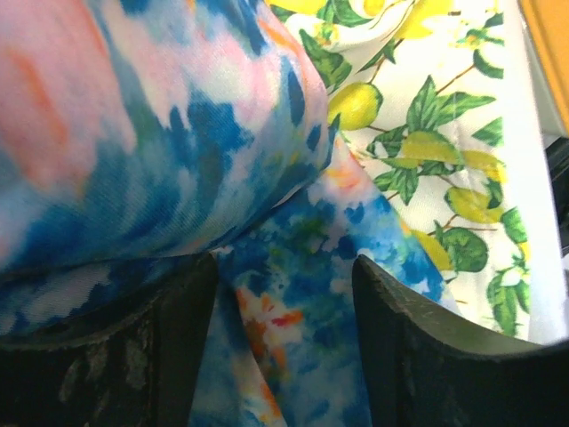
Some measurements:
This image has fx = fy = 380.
how far past the surface at 563,380 is the surface at 164,287, depth-wise
Answer in cm. Return JSON.

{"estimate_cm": 7.0}

Camera distance of the surface at 356,353 in cm? Return JSON.

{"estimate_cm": 13.3}

Give me the range from the camera to the surface at 483,216. Answer in cm. Return JSON.

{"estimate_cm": 13.7}

Is the surface at 264,347 more in the foreground than the surface at 564,267? Return JSON.

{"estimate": true}

How far is the surface at 203,326 from me, looking through this camera in cm? Return JSON.

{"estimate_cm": 13.0}

